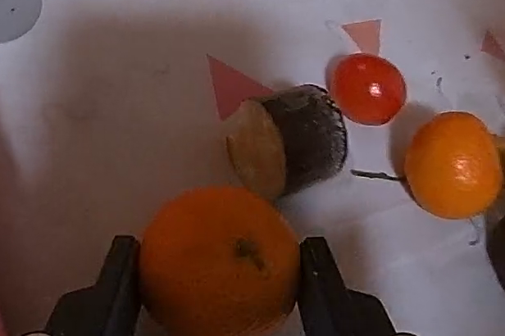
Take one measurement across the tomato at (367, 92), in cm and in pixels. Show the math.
True size ≈ 2.8 cm
Endpoints: (364, 53), (370, 125)
Apparent size = sqrt((370 - 364)^2 + (125 - 53)^2) = 72 px
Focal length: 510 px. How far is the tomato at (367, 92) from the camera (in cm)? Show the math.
Distance = focal length * true size / apparent size = 510 * 2.8 / 72 = 19.8 cm
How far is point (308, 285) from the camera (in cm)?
10.2
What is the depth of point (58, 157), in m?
0.150
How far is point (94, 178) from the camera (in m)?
0.150
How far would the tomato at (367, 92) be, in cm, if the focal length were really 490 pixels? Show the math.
Distance = focal length * true size / apparent size = 490 * 2.8 / 72 = 19.1 cm
